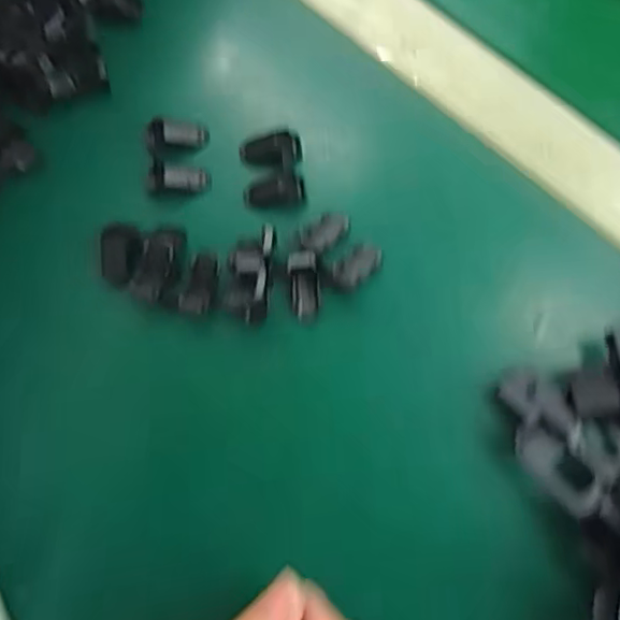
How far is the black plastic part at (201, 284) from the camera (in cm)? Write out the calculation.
Endpoints: (210, 253), (191, 318)
True span ≈ 3.1 cm
Span in pixels = √((210 - 191)² + (318 - 253)²) = 68 px
Focal length ≈ 640 px
Depth = focal length × true span / span in pixels = 640 × 3.1 / 68 = 29.2 cm
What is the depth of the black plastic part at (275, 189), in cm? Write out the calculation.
Endpoints: (244, 194), (306, 190)
True span ≈ 3.0 cm
Span in pixels = √((306 - 244)² + (194 - 190)²) = 62 px
Depth = focal length × true span / span in pixels = 640 × 3.0 / 62 = 31.0 cm
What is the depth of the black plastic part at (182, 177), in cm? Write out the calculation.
Endpoints: (147, 178), (210, 179)
True span ≈ 3.0 cm
Span in pixels = √((210 - 147)² + (179 - 178)²) = 63 px
Depth = focal length × true span / span in pixels = 640 × 3.0 / 63 = 30.5 cm
